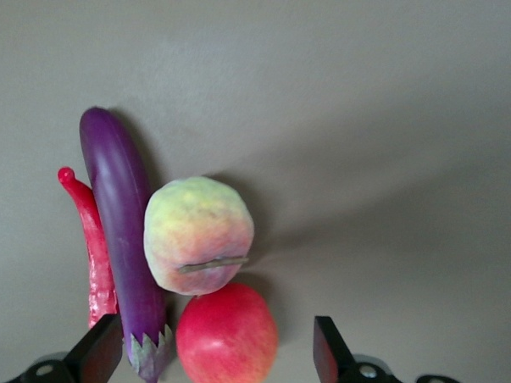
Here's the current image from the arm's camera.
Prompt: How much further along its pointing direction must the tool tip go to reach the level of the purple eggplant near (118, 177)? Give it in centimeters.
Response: 7.5 centimeters

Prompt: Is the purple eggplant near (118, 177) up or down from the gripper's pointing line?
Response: up

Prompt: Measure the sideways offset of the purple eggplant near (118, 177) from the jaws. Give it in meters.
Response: left 0.075 meters

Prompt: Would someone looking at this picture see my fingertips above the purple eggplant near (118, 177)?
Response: no

